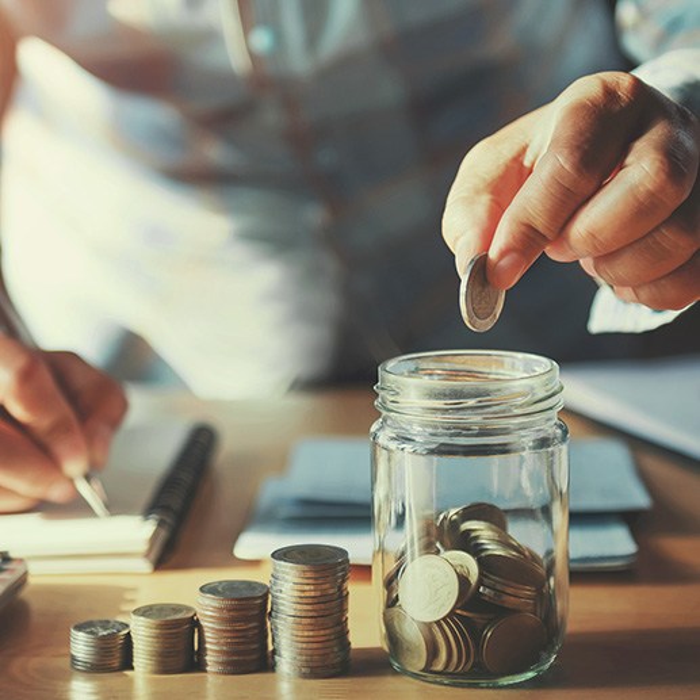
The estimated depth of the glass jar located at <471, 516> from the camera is sixty-six centimetres.
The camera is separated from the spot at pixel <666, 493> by eighty-nine centimetres.
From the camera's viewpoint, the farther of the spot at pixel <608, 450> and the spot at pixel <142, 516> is the spot at pixel <608, 450>.
